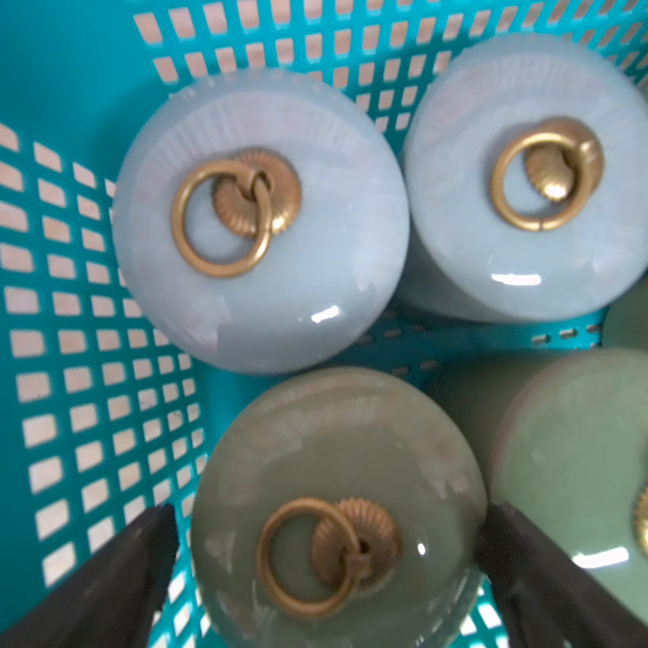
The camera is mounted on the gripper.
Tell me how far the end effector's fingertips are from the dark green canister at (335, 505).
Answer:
Approximately 1.7 cm.
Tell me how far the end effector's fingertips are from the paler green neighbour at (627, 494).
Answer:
Approximately 8.0 cm.
